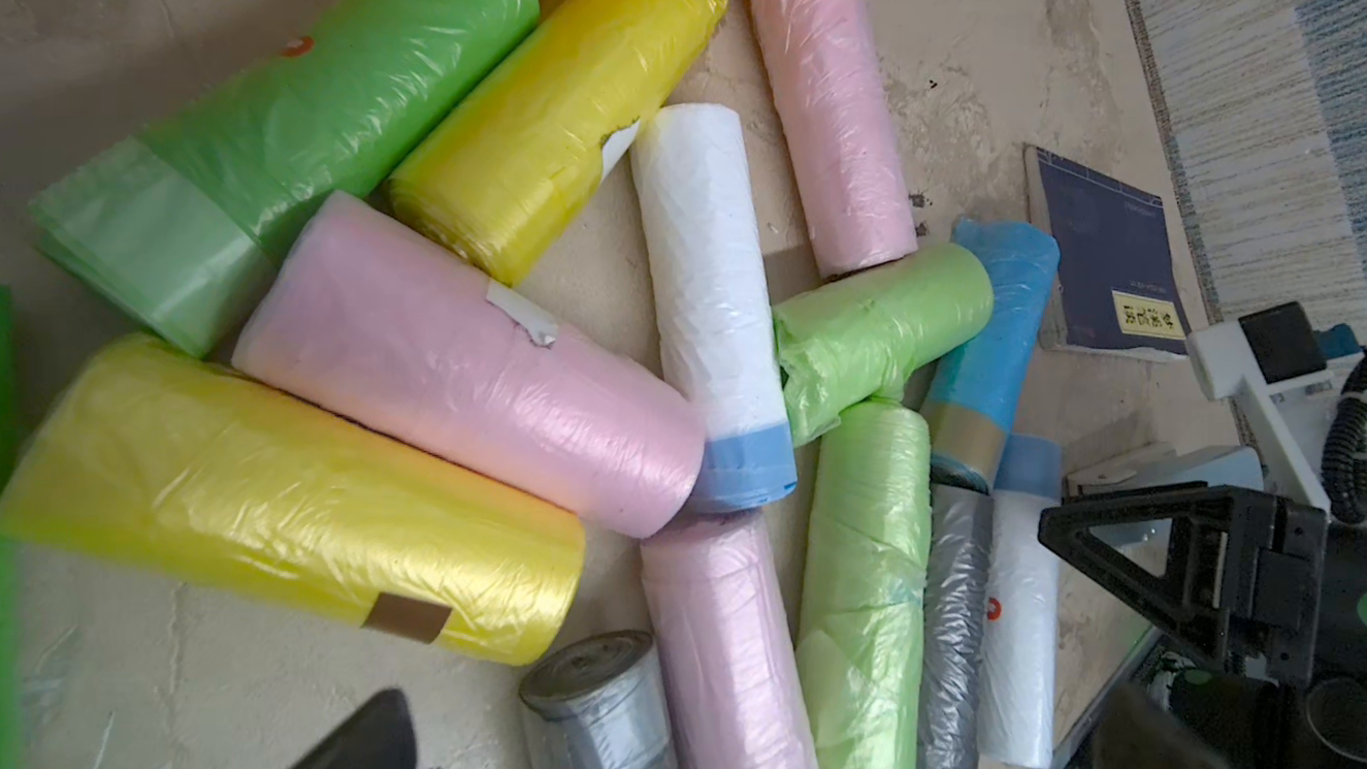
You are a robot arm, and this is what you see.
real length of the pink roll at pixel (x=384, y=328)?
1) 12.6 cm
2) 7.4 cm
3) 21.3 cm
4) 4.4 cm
1
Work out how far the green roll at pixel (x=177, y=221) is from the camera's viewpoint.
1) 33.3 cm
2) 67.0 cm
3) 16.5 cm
3
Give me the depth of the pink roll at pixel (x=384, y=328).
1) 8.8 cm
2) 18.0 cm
2
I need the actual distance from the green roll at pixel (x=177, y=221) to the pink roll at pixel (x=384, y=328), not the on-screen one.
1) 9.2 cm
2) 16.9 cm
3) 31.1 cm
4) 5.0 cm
4
